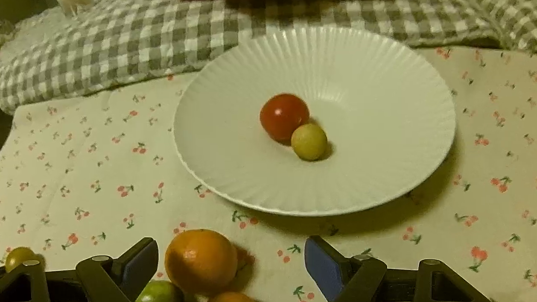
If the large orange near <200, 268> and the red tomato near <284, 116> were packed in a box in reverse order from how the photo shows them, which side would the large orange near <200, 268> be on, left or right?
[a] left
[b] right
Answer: [b] right
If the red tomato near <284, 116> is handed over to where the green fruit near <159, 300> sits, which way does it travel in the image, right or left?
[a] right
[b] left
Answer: [b] left
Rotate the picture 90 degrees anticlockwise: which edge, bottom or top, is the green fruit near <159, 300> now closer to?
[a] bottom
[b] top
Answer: [a] bottom
